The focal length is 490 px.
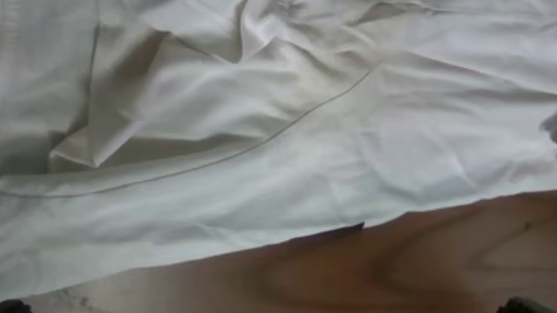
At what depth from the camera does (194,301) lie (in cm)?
29.3

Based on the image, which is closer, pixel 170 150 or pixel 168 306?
pixel 170 150

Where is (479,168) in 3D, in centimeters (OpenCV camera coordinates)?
(14.0, 0.8, 34.7)

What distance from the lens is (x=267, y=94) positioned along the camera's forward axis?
25.6cm

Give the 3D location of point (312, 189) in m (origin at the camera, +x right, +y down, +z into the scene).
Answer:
(0.020, 0.020, 0.296)

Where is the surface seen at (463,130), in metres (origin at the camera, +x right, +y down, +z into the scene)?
(0.121, -0.017, 0.323)

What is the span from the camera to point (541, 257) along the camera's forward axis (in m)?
0.43

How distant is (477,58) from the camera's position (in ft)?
0.98

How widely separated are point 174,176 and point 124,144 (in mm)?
30

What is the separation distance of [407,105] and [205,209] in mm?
134

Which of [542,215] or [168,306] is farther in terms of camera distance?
[542,215]

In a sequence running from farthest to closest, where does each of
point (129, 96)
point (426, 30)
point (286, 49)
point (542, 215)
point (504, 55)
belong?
point (542, 215)
point (504, 55)
point (426, 30)
point (286, 49)
point (129, 96)

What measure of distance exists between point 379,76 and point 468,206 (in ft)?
0.47

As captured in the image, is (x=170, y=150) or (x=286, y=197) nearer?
(x=170, y=150)

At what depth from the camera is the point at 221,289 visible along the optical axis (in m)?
0.30

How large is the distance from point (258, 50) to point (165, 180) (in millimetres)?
81

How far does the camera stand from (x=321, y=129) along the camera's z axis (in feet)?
0.92

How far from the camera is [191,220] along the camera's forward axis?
0.27 m

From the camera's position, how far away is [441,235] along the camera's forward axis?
14.36 inches

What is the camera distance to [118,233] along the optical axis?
10.00 inches

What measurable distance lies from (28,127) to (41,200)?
0.122ft

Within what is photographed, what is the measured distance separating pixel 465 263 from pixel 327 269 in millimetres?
130

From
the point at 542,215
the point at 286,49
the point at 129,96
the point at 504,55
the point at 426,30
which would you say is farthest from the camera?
the point at 542,215
